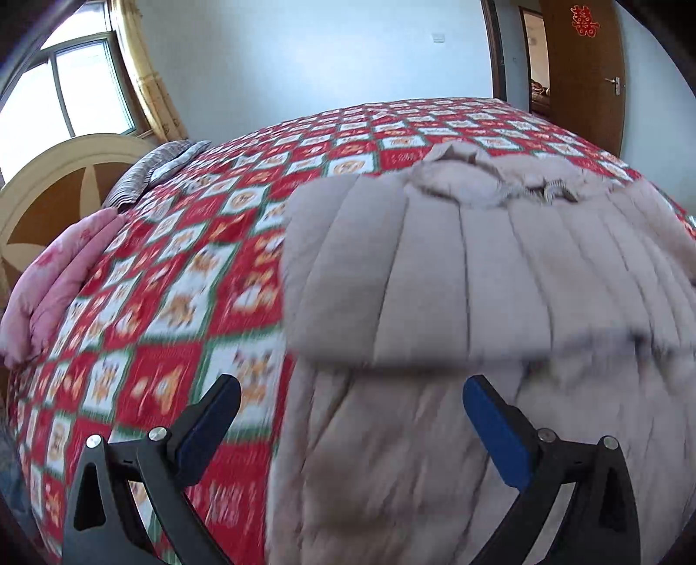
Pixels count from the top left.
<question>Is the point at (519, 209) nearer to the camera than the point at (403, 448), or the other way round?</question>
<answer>The point at (403, 448)</answer>
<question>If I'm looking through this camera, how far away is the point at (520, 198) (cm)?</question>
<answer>Approximately 23.4 centimeters</answer>
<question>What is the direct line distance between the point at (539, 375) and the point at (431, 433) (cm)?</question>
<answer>Approximately 6.3 centimeters</answer>
